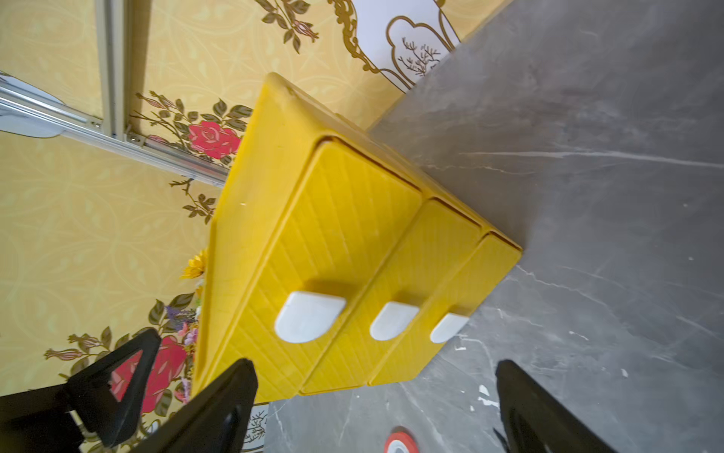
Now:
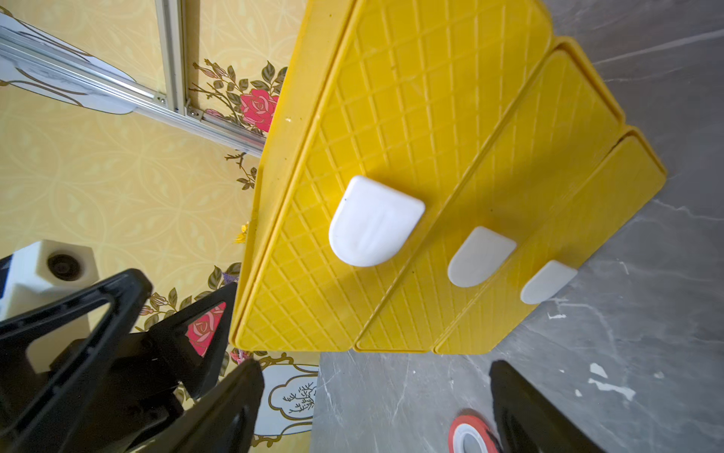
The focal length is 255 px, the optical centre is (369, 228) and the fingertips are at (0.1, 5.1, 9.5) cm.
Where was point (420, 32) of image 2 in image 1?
[335, 208]
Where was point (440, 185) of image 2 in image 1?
[358, 281]
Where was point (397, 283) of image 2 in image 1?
[332, 342]
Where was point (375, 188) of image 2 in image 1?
[308, 296]
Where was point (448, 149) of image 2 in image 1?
[361, 261]
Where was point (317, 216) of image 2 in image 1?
[266, 312]
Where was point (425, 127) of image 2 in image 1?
[344, 253]
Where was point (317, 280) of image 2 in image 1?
[267, 352]
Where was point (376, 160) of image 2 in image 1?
[310, 275]
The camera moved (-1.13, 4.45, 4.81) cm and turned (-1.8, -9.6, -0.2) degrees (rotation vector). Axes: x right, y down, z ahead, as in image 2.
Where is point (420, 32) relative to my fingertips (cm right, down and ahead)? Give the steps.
Same point in image 1: (335, 208)
Lens distortion: small
Corrected for the turn = (335, 208) rotated by (1.8, 9.6, 0.2) degrees = (378, 200)
Parallax in y = 200 - 32 = 168 px
Pixels from centre = 200 - 228 = -28 px
Depth = (focal length × move down - pixels from centre × move ahead) / parallax = (255 × 4.45 - (-28) × 4.81) / 168 = (1134.75 - (-134.68)) / 168 = 1269.43 / 168 = 7.6 cm
Right of the camera ≈ 1.5 cm
Down from the camera ≈ -5.5 cm
Offset = (right, down, depth) - fingertips = (1.5, -5.5, 7.6) - (0.1, 5.1, 9.5) = (1.4, -10.6, -1.9) cm
Between the fingers? no
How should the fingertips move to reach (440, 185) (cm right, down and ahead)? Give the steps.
Same point in image 1: (358, 281)
Lens distortion: small, but non-square pixels can throw off triangulation
Depth ≈ 11.4 cm
Right of the camera = (x - centre x) × depth / focal length = (440 - 369) × 11.4 / 255 = 3.2 cm
Down from the camera = (y - centre y) × depth / focal length = (185 - 228) × 11.4 / 255 = -1.9 cm
Offset = (right, down, depth) - fingertips = (3.2, -1.9, 11.4) - (0.1, 5.1, 9.5) = (3.1, -7.0, 1.9) cm
Between the fingers? no
